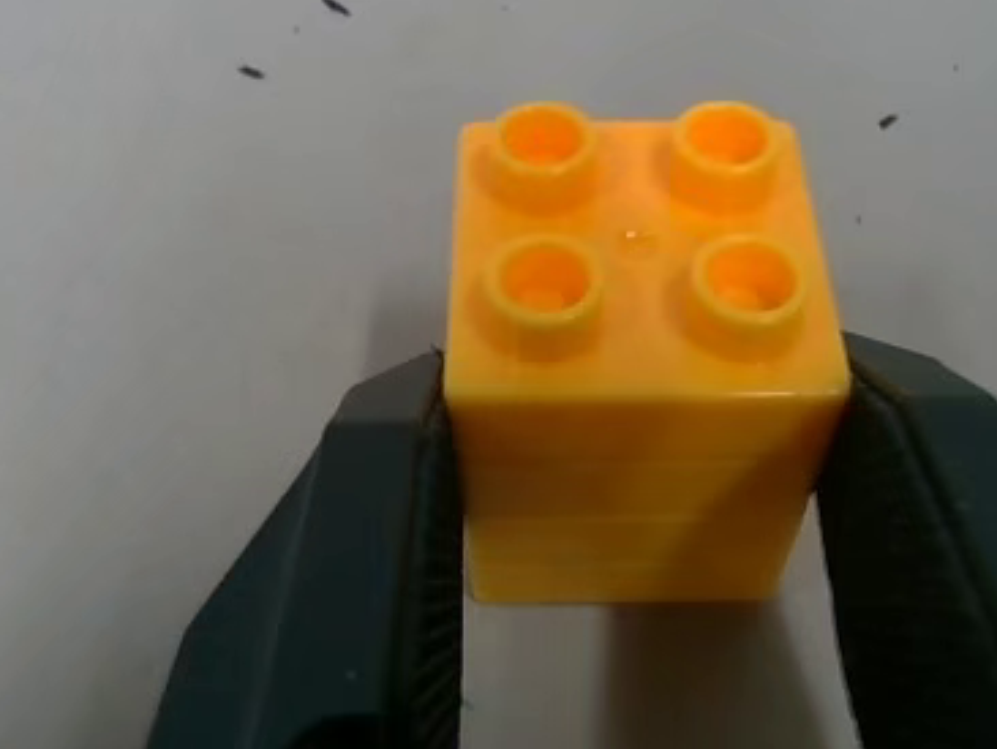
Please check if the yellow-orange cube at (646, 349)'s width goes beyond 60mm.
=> no
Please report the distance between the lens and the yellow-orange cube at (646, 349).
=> 85mm
